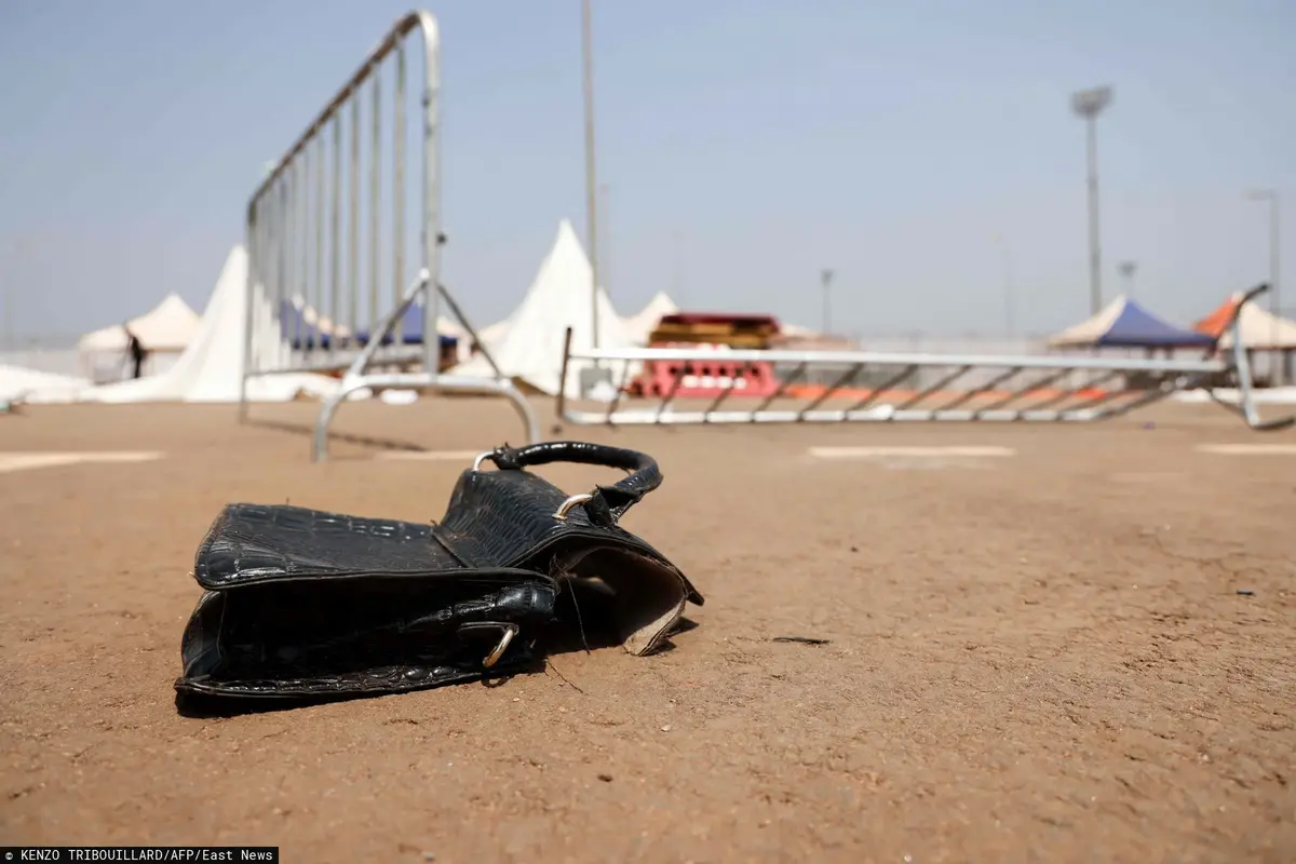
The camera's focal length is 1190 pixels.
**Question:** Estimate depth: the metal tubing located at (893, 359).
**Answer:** Around 3.70 m

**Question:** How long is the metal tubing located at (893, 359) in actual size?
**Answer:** Around 2.00 m

